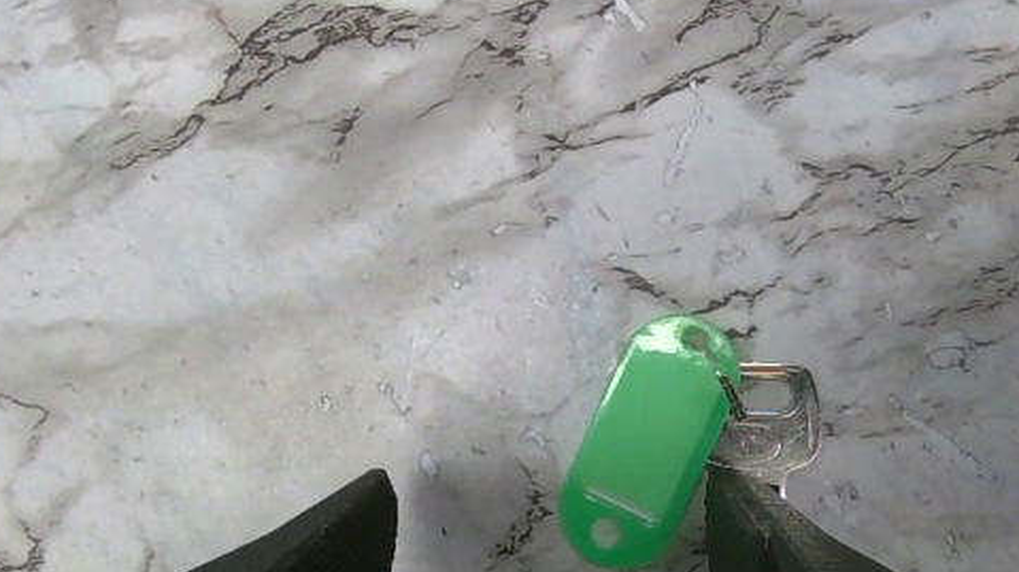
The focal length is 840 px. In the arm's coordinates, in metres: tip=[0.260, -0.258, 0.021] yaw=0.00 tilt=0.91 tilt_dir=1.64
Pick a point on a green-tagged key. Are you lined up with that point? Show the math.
Green-tagged key: pixel (671, 400)
Spot straight below the gripper: (553, 486)
Gap right in the picture ≈ 0.022 m
Gap up in the picture ≈ 0.015 m
Picture right, in the arm's axes = (cos(yaw), sin(yaw)) = (cos(0.00), sin(0.00)) = (1.000, 0.000)
Picture up, in the arm's axes = (-sin(yaw), cos(yaw)) = (0.000, 1.000)
Move = gap right × picture right + gap up × picture up = 0.022 × (1.000, 0.000) + 0.015 × (0.000, 1.000) = (0.022, 0.015) m
Goal = tip + move = (0.260, -0.258) + (0.022, 0.015) = (0.282, -0.243) m
Length of the move = √(0.022² + 0.015²) = 0.027 m
Lined up (within 0.02 m)? 0.027 ≥ 0.02, so no
